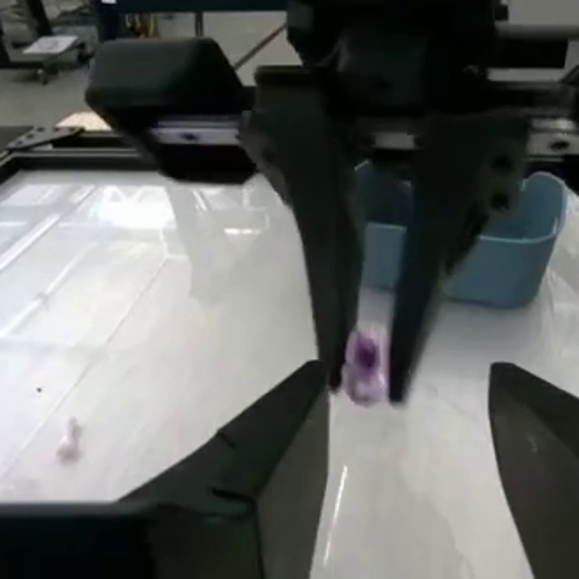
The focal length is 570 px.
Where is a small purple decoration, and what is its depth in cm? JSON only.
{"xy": [364, 371], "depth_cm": 16.0}
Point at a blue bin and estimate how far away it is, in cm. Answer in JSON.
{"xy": [497, 279], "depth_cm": 36.5}
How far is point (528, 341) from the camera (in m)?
0.358
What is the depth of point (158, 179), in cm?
57.5
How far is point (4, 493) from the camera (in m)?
0.286
